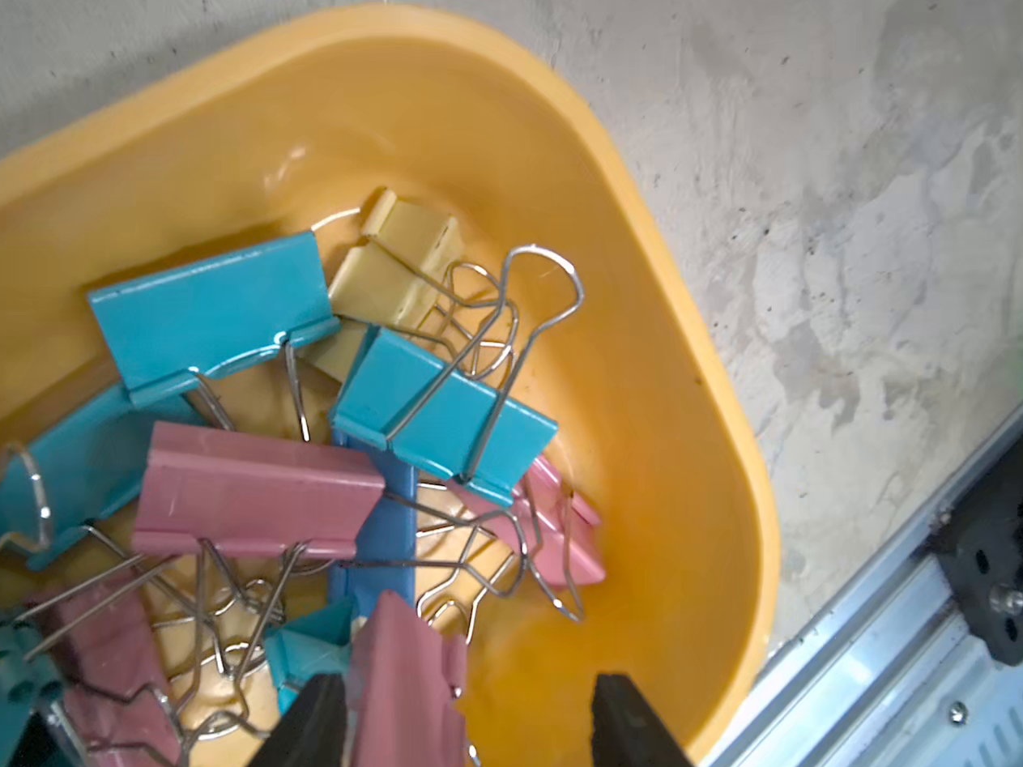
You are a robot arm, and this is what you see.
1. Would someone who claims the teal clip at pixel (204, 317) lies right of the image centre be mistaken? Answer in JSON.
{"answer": "yes"}
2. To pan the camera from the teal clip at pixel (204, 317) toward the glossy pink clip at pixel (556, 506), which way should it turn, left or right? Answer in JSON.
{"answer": "right"}
